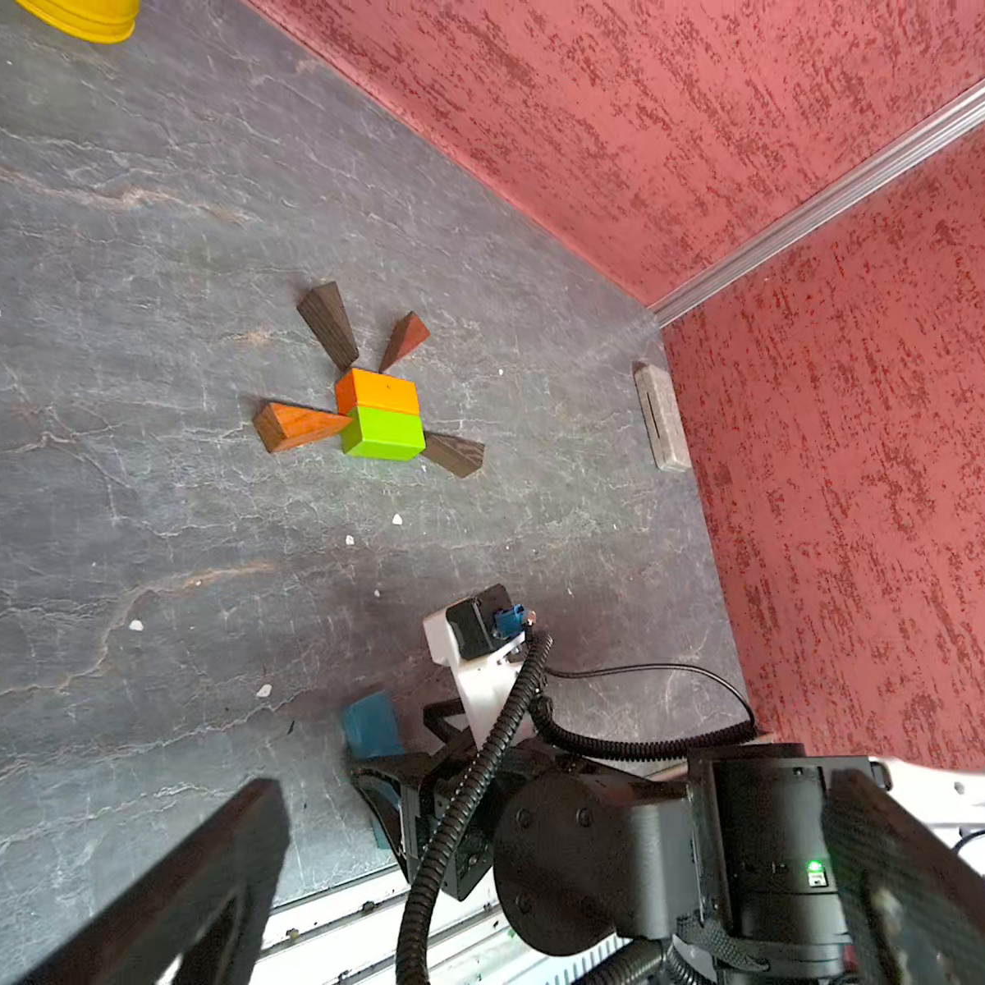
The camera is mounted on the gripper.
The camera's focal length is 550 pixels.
**Question:** How much more must the gripper move forward for its fingers to be level with the orange block at (378, 391), in millimeters?
**Answer:** About 381 millimeters

**Question:** how much left or right till im lined up with the orange block at (378, 391)
Answer in millimeters.
**Answer:** 147 millimeters left

